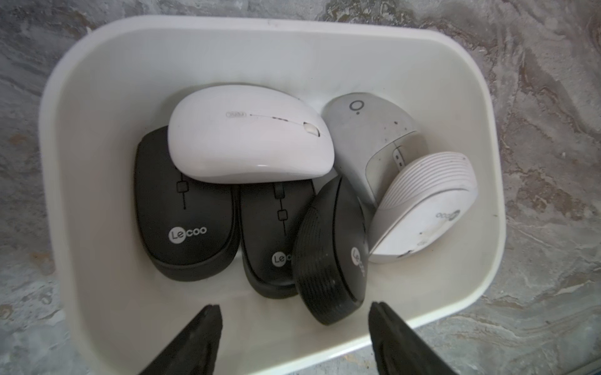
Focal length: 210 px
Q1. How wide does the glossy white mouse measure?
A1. Approximately 0.057 m

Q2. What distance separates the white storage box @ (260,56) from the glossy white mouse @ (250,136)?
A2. Approximately 0.041 m

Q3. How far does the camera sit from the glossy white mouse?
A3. Approximately 0.122 m

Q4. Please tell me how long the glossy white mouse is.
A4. Approximately 0.103 m

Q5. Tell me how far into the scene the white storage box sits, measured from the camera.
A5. Approximately 0.116 m

